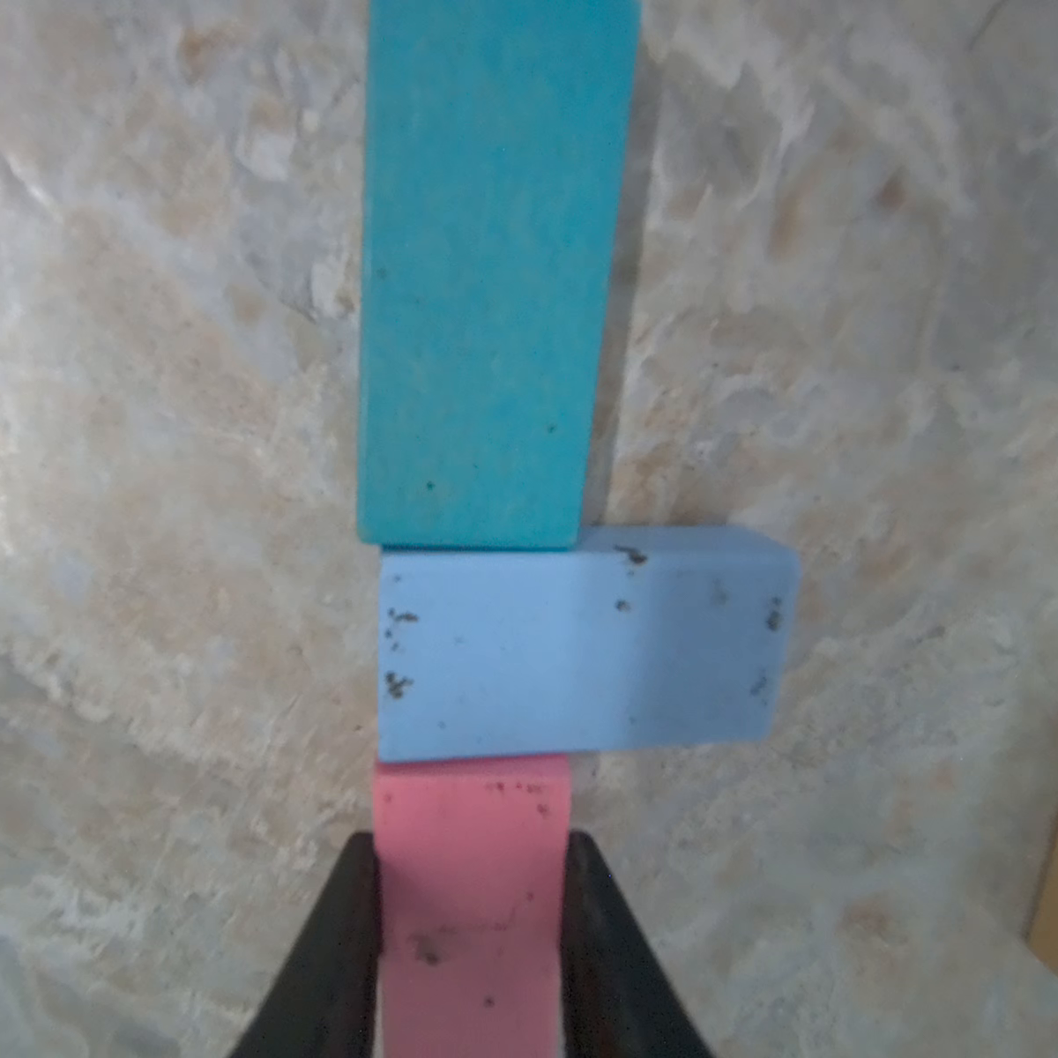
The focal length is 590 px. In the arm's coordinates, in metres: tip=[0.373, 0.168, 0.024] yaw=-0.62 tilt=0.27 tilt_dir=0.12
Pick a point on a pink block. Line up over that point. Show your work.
Pink block: pixel (470, 880)
Spot straight below the gripper: (481, 867)
Error right in the image ~ -0.003 m
Error up in the image ~ 0.004 m
Image right, in the arm's axes = (cos(yaw), sin(yaw)) = (cos(-0.62), sin(-0.62)) = (0.814, -0.581)
Image up, in the arm's axes = (-sin(yaw), cos(yaw)) = (0.581, 0.814)
Move = error right * image right + error up * image up = -0.003 * (0.814, -0.581) + 0.004 * (0.581, 0.814) = (0.000, 0.005) m
Target = tip + move = (0.373, 0.168) + (0.000, 0.005) = (0.373, 0.173) m
Length of the move = sqrt(0.000**2 + 0.005**2) = 0.005 m
Already lined up (within 0.02 m)? 0.005 < 0.02, so yes
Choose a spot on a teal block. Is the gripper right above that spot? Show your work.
Teal block: pixel (483, 276)
Spot straight below the gripper: (481, 867)
Error right in the image ~ -0.001 m
Error up in the image ~ 0.083 m
Image right, in the arm's axes = (cos(yaw), sin(yaw)) = (cos(-0.62), sin(-0.62)) = (0.814, -0.581)
Image up, in the arm's axes = (-sin(yaw), cos(yaw)) = (0.581, 0.814)
Move = error right * image right + error up * image up = -0.001 * (0.814, -0.581) + 0.083 * (0.581, 0.814) = (0.047, 0.068) m
Target = tip + move = (0.373, 0.168) + (0.047, 0.068) = (0.420, 0.236) m
Length of the move = sqrt(0.047**2 + 0.068**2) = 0.083 m
Lined up (within 0.02 m)? 0.083 >= 0.02, so no
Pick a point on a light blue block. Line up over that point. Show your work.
Light blue block: pixel (584, 642)
Spot straight below the gripper: (481, 867)
Error right in the image ~ 0.013 m
Error up in the image ~ 0.038 m
Image right, in the arm's axes = (cos(yaw), sin(yaw)) = (cos(-0.62), sin(-0.62)) = (0.814, -0.581)
Image up, in the arm's axes = (-sin(yaw), cos(yaw)) = (0.581, 0.814)
Move = error right * image right + error up * image up = 0.013 * (0.814, -0.581) + 0.038 * (0.581, 0.814) = (0.033, 0.023) m
Target = tip + move = (0.373, 0.168) + (0.033, 0.023) = (0.406, 0.191) m
Length of the move = sqrt(0.033**2 + 0.023**2) = 0.040 m
Already lined up (within 0.02 m)? 0.040 >= 0.02, so no
